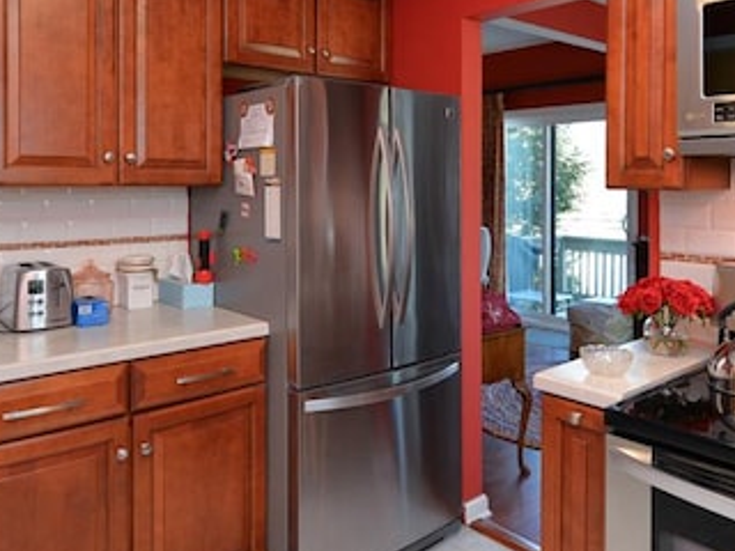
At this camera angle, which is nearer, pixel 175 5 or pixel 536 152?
pixel 175 5

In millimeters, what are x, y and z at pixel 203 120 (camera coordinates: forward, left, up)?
(2512, 604, 584)

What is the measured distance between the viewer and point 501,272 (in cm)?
628

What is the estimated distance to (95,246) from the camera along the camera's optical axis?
8.78ft

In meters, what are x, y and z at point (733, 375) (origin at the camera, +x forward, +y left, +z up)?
(1.52, -0.85, -0.23)

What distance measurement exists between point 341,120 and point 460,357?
1.11 m

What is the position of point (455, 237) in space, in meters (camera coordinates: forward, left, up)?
(2.69, -0.36, 0.16)

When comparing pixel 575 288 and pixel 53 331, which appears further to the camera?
pixel 575 288

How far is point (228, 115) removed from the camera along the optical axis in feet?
8.37

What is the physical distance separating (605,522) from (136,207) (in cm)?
208

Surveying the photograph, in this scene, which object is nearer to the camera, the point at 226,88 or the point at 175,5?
the point at 175,5

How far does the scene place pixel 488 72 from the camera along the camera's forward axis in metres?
6.05

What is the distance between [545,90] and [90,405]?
191 inches

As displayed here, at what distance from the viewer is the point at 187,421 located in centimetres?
223

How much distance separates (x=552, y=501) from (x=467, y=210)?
138 cm

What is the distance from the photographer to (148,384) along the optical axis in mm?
2130

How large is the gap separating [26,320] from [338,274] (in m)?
1.02

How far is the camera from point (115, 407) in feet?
6.81

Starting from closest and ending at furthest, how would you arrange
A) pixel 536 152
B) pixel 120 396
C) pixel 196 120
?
pixel 120 396 < pixel 196 120 < pixel 536 152

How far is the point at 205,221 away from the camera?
2757 mm

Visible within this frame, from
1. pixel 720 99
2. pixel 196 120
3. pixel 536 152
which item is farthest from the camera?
pixel 536 152

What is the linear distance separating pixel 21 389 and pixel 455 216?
1597 mm

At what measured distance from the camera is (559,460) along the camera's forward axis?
1721 millimetres
